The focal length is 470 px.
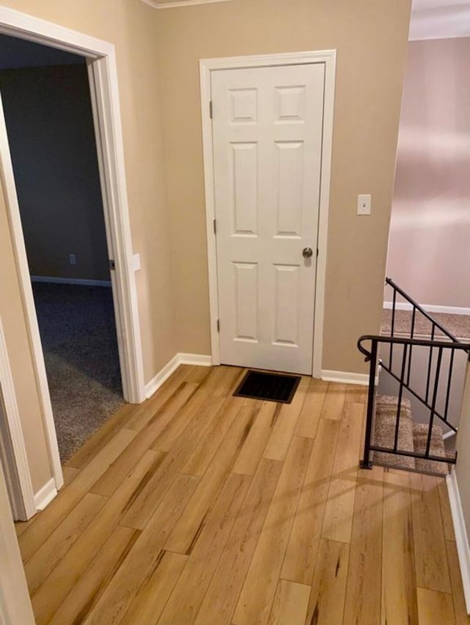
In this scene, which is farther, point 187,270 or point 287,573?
point 187,270

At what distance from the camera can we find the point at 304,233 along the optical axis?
120 inches

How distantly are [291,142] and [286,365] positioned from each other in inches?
59.9

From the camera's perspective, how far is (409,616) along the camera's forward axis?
64.0 inches

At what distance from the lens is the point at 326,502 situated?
2.16 meters

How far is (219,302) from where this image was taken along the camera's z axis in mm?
3404

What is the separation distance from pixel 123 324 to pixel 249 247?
3.29ft

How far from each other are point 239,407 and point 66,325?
7.50 feet

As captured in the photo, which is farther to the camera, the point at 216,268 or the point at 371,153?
the point at 216,268

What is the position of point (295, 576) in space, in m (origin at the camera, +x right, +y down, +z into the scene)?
(0.23, 1.01, 1.79)

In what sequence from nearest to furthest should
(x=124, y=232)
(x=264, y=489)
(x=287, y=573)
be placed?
(x=287, y=573), (x=264, y=489), (x=124, y=232)

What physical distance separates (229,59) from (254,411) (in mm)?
2185

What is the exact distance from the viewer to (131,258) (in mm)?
2777

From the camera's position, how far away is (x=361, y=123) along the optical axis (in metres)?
2.77

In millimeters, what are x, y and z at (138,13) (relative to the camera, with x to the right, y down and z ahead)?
(-562, -1736, 2705)

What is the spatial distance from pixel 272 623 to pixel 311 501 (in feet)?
2.10

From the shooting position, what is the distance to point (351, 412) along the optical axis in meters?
2.92

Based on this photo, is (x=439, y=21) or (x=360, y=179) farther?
(x=439, y=21)

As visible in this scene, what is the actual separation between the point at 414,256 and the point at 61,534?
158 inches

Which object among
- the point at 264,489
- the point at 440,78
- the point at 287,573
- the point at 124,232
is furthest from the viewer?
the point at 440,78

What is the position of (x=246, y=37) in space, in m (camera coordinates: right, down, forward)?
(0.07, -1.66, 2.80)

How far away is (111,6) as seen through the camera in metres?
2.44

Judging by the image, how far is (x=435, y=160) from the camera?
4.42 m
